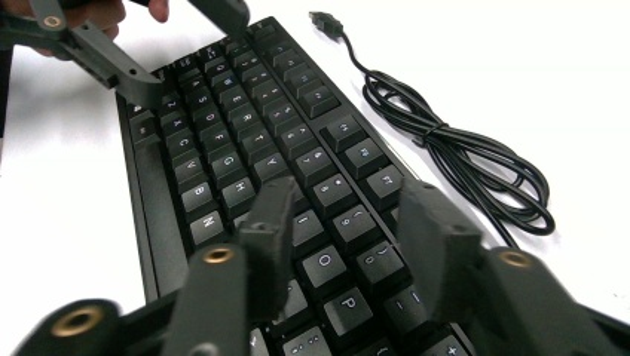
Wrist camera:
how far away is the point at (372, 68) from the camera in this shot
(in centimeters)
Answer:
It's roughly 21.9 cm from the lens.
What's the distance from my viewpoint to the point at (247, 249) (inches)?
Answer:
Looks like 2.8 in.
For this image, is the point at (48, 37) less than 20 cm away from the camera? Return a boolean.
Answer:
true
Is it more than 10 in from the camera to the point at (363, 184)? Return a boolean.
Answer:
false
